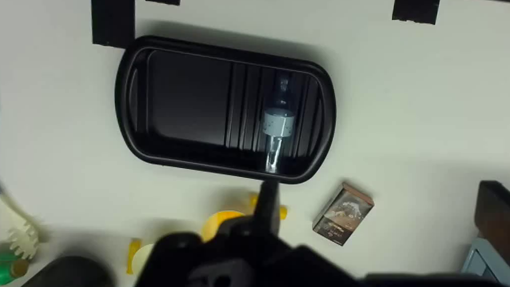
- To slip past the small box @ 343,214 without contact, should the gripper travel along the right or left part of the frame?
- Left.
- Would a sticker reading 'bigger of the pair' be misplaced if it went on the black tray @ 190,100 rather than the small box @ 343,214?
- No.
